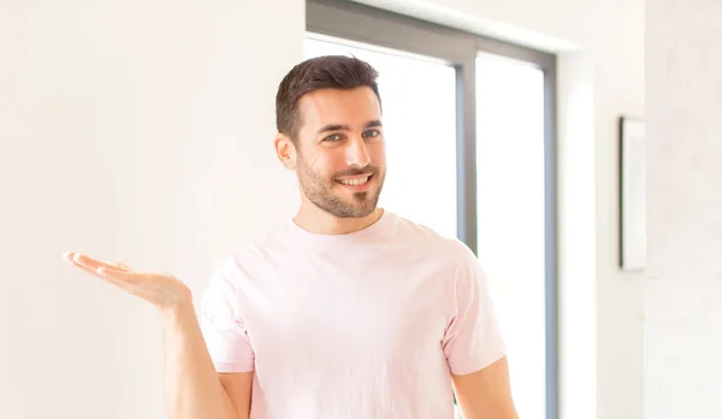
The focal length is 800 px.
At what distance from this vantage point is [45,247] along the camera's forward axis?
143 centimetres

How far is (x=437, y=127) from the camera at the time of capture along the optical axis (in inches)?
111

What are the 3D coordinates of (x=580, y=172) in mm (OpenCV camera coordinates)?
(868, -145, 3176)

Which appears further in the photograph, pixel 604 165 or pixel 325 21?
pixel 604 165

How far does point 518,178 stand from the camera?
3.23 metres

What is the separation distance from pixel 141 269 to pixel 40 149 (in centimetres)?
31

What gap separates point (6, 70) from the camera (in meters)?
1.38

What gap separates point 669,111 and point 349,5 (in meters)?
1.04

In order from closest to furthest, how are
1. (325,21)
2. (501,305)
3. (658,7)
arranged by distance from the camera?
(658,7)
(325,21)
(501,305)

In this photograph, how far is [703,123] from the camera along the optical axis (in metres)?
1.46

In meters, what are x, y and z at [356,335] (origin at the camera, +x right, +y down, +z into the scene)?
(-0.01, 0.20, 1.26)

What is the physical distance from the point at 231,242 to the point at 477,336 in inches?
26.7

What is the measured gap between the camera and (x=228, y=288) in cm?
132

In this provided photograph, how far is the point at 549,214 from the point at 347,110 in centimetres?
211

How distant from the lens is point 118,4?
155cm

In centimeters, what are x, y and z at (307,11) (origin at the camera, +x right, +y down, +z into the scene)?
(-14, -52, 210)

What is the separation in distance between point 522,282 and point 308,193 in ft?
6.86

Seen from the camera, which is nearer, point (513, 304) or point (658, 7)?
point (658, 7)

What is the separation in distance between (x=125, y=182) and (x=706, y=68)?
1.10 metres

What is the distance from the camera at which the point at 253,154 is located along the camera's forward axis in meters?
1.82

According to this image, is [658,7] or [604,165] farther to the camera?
[604,165]

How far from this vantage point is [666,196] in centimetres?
150

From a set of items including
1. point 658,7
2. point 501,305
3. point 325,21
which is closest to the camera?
point 658,7
